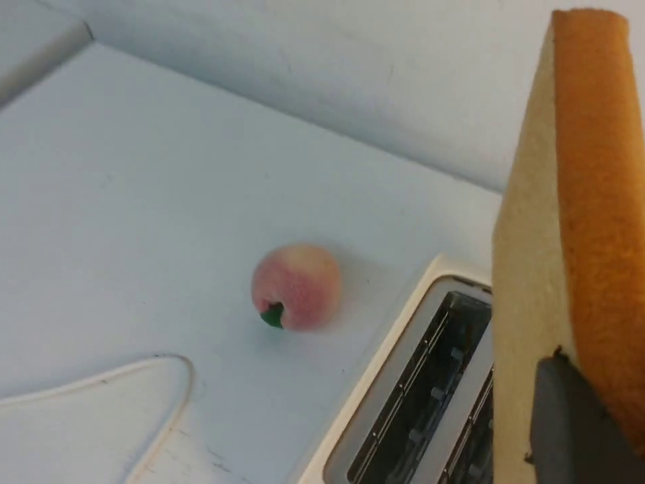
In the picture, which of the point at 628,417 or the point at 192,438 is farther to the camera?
the point at 192,438

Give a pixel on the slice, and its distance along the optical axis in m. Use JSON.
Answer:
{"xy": [593, 202], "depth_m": 0.112}

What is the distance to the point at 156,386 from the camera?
1.760 feet

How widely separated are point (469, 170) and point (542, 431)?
597 mm

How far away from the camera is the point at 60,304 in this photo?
0.607 meters

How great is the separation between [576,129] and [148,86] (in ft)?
2.528

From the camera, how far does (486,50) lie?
550 mm

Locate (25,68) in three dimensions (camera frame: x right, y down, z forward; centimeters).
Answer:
(-40.0, -23.4, 86.4)

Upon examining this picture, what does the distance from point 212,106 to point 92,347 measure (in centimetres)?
34.2

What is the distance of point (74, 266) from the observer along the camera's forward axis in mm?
636

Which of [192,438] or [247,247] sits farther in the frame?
[247,247]

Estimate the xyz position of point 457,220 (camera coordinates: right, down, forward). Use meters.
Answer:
(0.137, -0.022, 0.610)

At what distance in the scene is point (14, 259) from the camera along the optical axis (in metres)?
0.652

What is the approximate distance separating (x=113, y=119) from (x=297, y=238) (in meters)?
0.318

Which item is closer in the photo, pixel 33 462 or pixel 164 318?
pixel 33 462

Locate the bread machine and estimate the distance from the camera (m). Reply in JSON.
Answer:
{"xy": [406, 376], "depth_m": 0.330}

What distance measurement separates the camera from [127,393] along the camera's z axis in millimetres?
536

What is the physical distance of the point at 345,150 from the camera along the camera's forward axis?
0.696 metres

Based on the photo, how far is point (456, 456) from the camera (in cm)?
30.1
